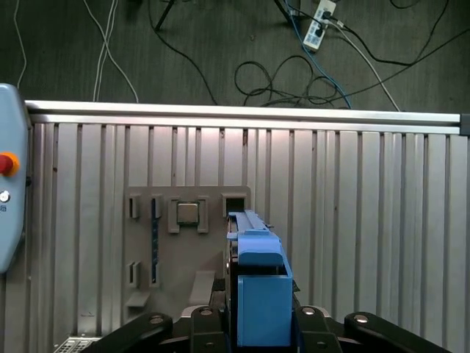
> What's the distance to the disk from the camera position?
Roughly 0.113 m from the viewpoint.
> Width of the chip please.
Maybe 0.034 m.
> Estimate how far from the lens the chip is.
Roughly 0.474 m.
